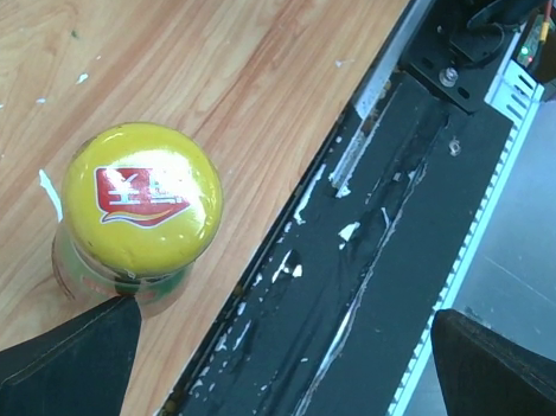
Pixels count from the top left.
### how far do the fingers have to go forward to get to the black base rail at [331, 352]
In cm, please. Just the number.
7.4

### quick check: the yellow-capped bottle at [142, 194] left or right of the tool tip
left

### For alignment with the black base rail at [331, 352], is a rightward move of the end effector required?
yes

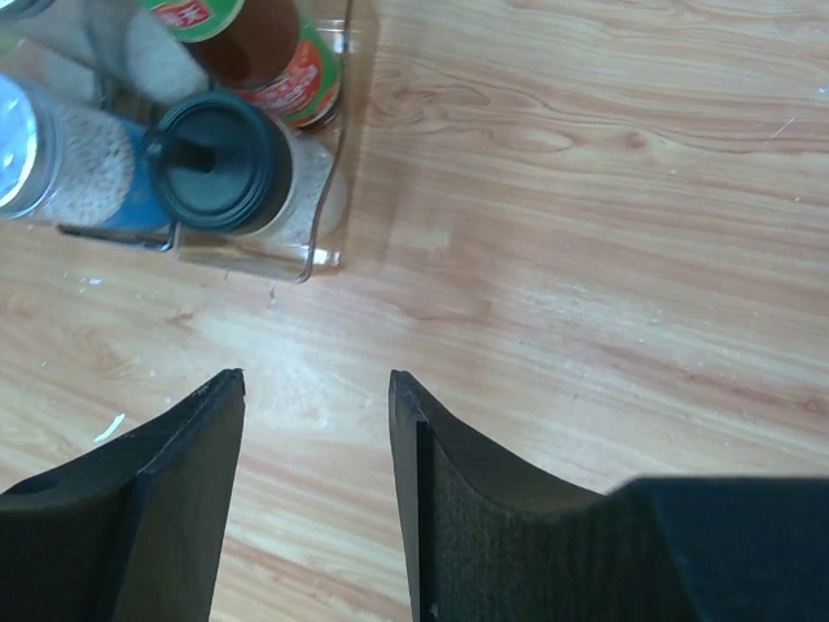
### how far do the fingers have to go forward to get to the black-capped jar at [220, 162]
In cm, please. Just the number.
12.1

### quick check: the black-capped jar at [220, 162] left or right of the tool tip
left

